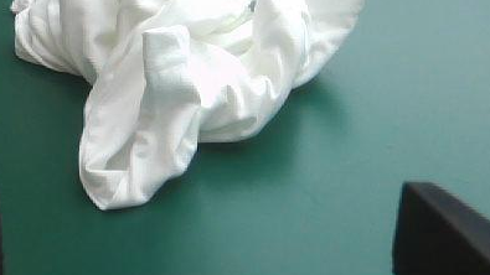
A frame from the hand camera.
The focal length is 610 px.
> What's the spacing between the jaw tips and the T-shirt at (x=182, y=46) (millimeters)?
205 millimeters
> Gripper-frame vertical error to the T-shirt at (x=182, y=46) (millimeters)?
down: 33 millimeters
